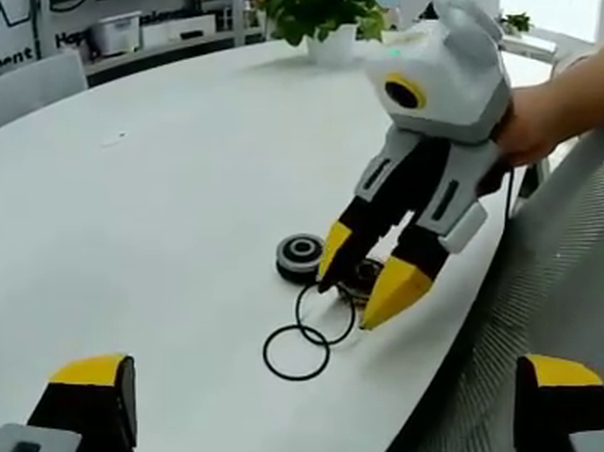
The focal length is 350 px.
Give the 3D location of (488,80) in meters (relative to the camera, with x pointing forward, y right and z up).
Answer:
(0.164, 0.103, 0.081)

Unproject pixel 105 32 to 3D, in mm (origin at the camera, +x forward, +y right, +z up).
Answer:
(1811, -1357, 1244)

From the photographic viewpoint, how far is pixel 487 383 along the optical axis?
0.196 m

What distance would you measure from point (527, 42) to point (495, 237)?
3.870 m

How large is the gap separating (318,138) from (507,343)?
1.249 ft

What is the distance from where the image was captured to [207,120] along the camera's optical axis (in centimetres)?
59.3

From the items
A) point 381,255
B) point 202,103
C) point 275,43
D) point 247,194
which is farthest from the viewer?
point 275,43

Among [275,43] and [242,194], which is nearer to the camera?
[242,194]

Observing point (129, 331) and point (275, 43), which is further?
point (275, 43)

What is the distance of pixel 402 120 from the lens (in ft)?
0.709

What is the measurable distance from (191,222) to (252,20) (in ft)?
9.138

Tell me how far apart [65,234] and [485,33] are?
1.409 feet

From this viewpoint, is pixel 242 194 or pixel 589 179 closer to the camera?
pixel 589 179

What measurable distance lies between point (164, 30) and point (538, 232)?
2682 millimetres

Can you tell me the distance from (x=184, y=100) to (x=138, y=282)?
56.0 centimetres

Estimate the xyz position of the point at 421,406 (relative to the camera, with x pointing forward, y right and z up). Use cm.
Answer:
(19.3, 7.2, -11.6)

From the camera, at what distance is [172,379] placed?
20.6 centimetres

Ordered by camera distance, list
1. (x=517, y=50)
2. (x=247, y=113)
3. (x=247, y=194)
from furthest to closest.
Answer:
(x=517, y=50) > (x=247, y=113) > (x=247, y=194)

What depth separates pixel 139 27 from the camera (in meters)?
2.010

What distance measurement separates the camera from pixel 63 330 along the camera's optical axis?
232 millimetres

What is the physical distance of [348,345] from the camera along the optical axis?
0.227 meters

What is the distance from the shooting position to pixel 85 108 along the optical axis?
76.2 centimetres

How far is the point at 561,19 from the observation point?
336.7cm
